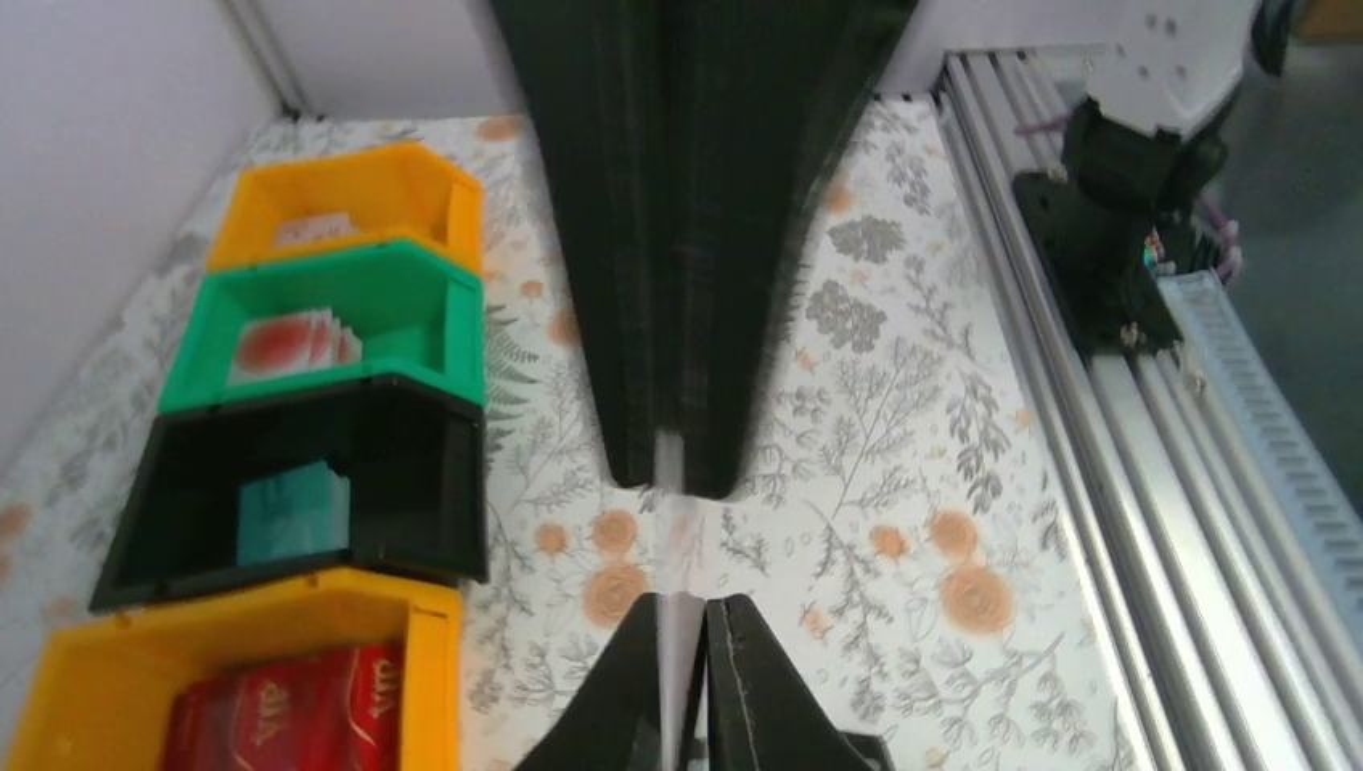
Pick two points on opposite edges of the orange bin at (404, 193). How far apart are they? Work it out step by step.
Physical span ≈ 18.5 cm
Opposite edges: (230, 205), (480, 210)
Span in the image = √((480 − 230)² + (210 − 205)²) = 250 px
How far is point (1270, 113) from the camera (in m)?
0.634
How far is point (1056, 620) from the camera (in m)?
0.379
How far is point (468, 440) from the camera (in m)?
0.433
